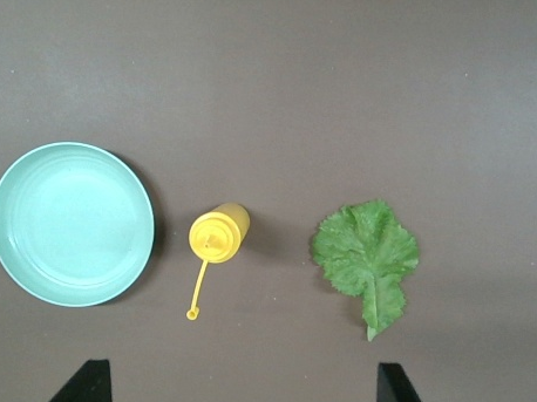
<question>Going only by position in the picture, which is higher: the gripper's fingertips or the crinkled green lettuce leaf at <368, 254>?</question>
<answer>In the picture, the crinkled green lettuce leaf at <368, 254> appears higher than the gripper's fingertips.</answer>
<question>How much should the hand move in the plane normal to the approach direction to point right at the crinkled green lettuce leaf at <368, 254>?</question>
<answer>Move 4.9 inches right and 1.6 inches down.</answer>
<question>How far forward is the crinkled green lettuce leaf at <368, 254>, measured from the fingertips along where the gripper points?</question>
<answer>Around 15.1 inches forward.</answer>
